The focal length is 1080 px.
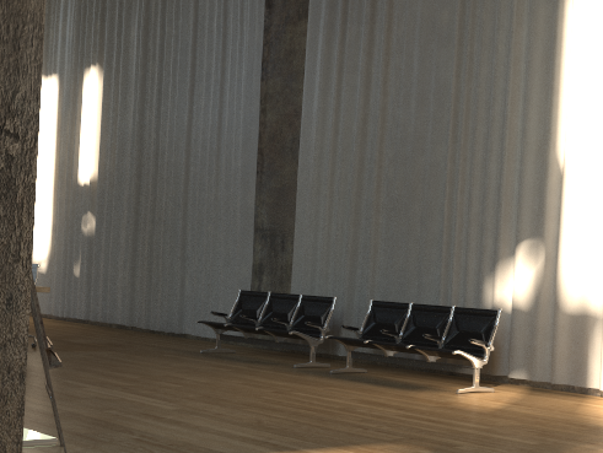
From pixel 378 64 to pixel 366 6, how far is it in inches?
29.7

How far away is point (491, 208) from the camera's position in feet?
39.3

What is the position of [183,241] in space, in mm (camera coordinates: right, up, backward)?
(-1773, -228, -16167)

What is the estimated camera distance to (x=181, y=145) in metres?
16.5

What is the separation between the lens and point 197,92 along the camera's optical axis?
16242 mm

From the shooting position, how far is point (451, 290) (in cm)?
1225

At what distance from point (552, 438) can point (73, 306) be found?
1226cm

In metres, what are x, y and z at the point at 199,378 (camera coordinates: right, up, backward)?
(-1.00, -1.49, -10.45)

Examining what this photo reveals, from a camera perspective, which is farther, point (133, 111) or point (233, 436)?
point (133, 111)

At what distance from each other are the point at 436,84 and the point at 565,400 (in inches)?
164

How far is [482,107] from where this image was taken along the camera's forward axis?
12.2m

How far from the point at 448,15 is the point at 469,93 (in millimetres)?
1011

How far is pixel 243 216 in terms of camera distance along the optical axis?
49.9 feet

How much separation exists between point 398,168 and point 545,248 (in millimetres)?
2358

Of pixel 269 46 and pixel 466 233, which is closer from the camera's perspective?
pixel 466 233

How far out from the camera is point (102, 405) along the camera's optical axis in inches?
317

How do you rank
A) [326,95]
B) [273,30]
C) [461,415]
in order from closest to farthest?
[461,415] < [326,95] < [273,30]

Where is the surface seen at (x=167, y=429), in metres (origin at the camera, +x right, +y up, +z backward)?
(-0.89, -1.35, -7.09)

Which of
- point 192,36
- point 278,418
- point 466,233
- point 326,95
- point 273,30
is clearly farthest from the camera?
point 192,36

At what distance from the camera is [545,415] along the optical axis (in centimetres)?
909

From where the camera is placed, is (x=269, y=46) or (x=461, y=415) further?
(x=269, y=46)

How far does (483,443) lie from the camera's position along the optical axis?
7.27 meters

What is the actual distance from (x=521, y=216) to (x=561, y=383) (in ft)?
5.98
